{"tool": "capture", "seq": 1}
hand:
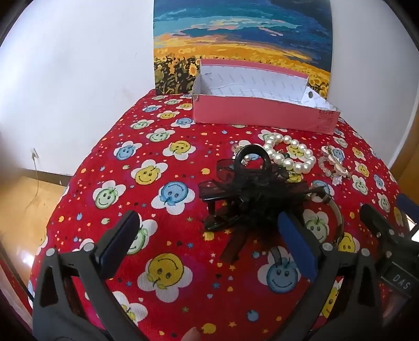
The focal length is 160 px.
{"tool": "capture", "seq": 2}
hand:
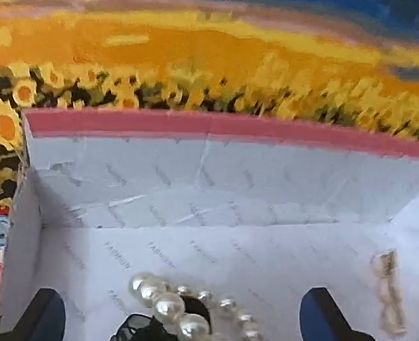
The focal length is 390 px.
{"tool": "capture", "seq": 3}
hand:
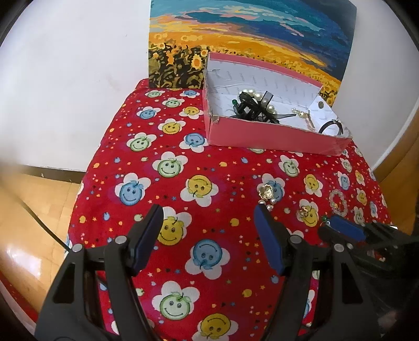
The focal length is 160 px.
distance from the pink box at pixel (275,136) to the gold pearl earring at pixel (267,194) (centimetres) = 7.8
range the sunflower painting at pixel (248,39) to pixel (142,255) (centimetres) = 36.6
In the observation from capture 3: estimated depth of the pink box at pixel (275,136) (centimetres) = 19.7
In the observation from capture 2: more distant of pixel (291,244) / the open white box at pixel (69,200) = pixel (291,244)
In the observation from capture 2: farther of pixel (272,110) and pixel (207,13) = pixel (272,110)
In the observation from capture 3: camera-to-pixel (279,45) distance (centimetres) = 24.1
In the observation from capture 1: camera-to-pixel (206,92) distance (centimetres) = 36.0
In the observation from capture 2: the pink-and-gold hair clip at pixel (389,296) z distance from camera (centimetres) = 23.3
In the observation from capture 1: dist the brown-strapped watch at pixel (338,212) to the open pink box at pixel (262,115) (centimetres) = 17.3
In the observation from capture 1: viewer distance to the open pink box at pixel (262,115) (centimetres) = 22.8
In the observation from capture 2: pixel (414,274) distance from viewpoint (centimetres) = 26.2
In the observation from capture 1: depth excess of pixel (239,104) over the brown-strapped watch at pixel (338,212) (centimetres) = 9.6
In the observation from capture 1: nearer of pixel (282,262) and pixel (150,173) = pixel (282,262)
